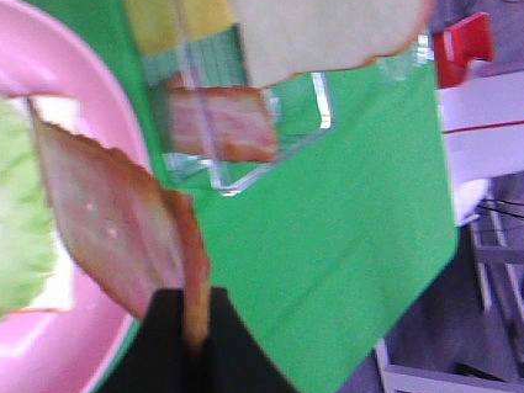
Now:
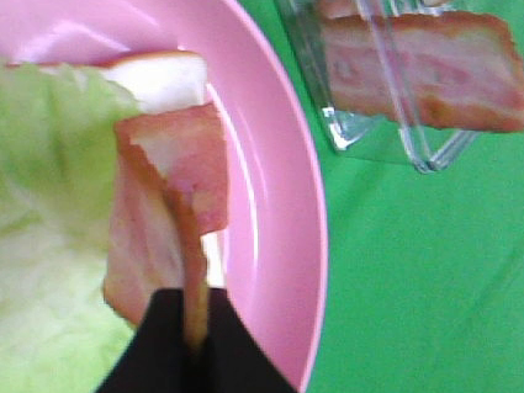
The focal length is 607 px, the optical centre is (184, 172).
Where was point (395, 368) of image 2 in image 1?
hidden
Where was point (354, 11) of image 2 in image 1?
[183, 84]
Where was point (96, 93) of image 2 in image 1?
[1, 112]
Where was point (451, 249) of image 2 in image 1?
[264, 273]
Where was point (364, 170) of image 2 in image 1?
[197, 201]
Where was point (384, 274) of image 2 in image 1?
[207, 282]
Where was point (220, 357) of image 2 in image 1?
on the gripper
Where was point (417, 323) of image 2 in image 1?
hidden
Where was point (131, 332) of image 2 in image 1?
[1, 274]
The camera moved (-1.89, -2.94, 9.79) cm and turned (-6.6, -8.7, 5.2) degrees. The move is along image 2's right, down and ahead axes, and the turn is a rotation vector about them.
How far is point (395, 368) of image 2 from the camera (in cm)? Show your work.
Match in image 1: hidden, so can't triangulate
Depth ≈ 31.5 cm
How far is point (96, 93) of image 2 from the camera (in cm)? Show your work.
Match in image 1: (1, 112)
Lens distortion: small
Without the rotation = (1, 112) rotated by (6.6, 8.7, -5.2) degrees = (88, 56)
Parallax in y = 56 - 93 = -37 px
Pixels from centre = 56 - 172 = -116 px
Depth = (focal length × move down - pixels from centre × move ahead) / parallax = (607 × (-2.94) - (-116) × 9.79) / (-37) = (-1784.58 - (-1135.64)) / (-37) = -648.94 / (-37) = 17.5 cm
